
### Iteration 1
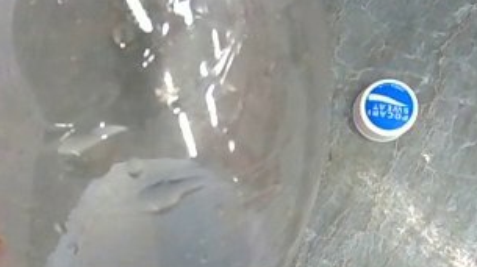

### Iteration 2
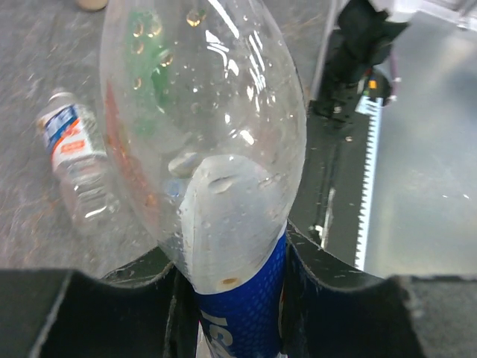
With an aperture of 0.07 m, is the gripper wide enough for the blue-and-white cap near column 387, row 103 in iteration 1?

yep

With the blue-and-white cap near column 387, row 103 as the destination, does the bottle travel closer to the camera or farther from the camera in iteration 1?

farther

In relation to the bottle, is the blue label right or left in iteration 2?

left

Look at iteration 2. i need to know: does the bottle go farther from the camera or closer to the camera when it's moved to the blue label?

farther

